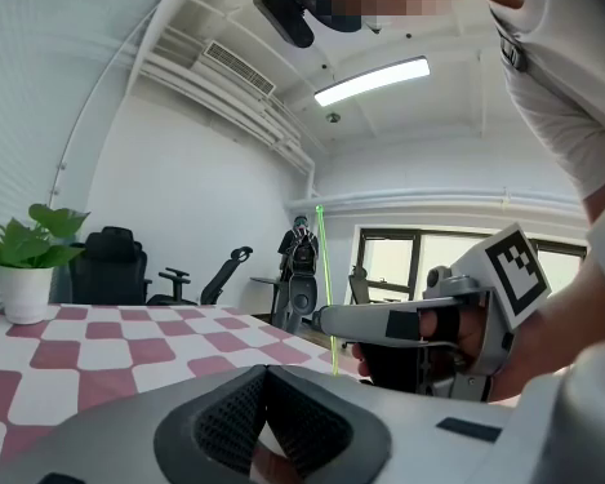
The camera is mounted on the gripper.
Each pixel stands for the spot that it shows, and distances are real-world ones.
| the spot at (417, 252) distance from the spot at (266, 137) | 8.9 ft |
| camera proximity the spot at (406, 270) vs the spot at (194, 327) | The spot at (194, 327) |
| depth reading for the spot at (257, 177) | 9.5 ft |
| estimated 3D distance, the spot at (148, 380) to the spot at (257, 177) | 10.0 ft |
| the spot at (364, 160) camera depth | 10.3 ft |
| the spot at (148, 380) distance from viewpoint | 0.5 ft |
